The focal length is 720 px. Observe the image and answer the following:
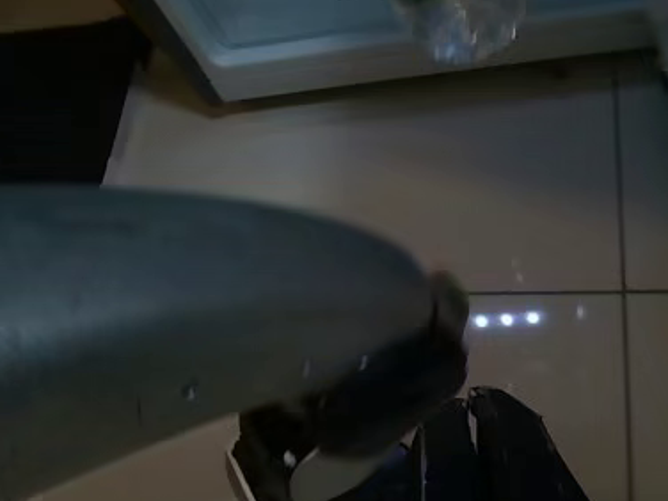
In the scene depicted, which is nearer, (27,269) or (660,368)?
(27,269)

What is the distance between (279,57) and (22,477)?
0.608 metres

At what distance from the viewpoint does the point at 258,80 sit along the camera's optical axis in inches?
30.84

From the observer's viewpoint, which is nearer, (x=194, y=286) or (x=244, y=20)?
(x=194, y=286)

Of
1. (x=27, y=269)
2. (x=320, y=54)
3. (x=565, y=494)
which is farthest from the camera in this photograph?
(x=320, y=54)

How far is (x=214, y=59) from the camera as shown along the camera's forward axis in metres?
0.776

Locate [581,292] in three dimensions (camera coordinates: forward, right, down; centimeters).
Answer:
(61.6, 22.0, 3.7)

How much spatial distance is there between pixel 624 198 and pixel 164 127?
1.728 ft

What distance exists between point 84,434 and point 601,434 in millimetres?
461

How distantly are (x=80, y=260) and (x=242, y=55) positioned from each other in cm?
60.5

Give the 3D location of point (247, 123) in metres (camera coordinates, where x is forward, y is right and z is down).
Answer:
(0.834, -0.095, -0.143)

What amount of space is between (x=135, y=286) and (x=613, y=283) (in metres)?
0.504

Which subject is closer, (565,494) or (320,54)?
(565,494)

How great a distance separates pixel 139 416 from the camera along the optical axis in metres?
0.215

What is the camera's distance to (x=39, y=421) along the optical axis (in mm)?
193

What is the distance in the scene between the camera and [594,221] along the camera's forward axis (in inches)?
25.28

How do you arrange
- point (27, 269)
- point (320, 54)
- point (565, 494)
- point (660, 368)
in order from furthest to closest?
point (320, 54) → point (660, 368) → point (27, 269) → point (565, 494)

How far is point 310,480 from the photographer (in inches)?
13.56

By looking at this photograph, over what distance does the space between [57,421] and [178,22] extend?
0.582 meters

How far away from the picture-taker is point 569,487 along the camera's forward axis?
0.078 meters

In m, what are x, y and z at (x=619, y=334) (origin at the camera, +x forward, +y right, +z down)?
(0.586, 0.243, 0.071)

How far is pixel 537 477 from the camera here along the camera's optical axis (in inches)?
3.07

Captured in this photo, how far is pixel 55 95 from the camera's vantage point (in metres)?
0.954
